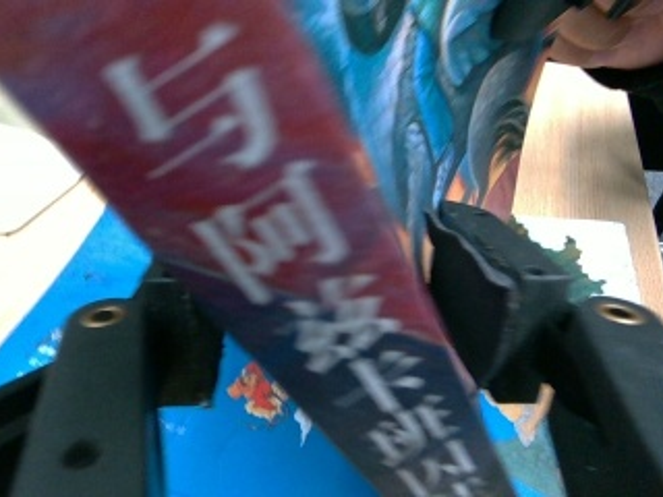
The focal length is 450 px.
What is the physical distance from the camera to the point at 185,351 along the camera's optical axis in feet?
0.262

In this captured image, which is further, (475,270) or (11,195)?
(11,195)

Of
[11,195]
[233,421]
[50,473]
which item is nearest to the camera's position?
[50,473]

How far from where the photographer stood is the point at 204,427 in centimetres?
15.1

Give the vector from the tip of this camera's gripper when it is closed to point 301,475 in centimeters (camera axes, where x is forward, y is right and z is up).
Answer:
(3.0, -1.3, -6.6)

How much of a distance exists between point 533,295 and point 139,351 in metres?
0.062

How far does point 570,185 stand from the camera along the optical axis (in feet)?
1.012

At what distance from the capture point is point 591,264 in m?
0.210

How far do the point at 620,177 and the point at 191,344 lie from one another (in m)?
0.334

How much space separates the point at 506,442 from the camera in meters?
0.157

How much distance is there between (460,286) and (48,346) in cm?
15.8

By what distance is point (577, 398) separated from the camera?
0.069 m

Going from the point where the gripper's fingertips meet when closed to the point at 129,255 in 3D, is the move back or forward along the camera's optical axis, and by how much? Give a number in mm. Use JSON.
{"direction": "forward", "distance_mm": 84}

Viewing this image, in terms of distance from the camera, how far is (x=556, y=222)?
22.9 cm

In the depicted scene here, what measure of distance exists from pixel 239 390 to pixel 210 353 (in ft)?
0.283

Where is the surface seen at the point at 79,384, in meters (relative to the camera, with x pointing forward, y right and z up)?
(0.058, -0.034, -0.018)

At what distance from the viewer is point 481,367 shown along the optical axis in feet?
0.268

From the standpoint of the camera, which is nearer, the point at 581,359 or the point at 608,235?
the point at 581,359

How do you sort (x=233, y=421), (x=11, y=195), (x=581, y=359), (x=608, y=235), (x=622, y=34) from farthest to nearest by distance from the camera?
1. (x=11, y=195)
2. (x=608, y=235)
3. (x=622, y=34)
4. (x=233, y=421)
5. (x=581, y=359)

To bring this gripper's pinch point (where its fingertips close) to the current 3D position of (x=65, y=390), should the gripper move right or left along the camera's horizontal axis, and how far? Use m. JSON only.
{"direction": "left", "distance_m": 0.038}

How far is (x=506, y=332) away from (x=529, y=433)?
0.106 meters

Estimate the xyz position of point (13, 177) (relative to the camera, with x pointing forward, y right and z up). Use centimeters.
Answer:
(27.8, -20.8, 4.7)

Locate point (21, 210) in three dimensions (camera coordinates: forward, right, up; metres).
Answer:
(0.258, -0.187, 0.023)

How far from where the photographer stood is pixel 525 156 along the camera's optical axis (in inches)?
12.98

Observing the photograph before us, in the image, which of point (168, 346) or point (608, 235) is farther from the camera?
point (608, 235)

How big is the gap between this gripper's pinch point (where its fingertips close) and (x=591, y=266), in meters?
0.149
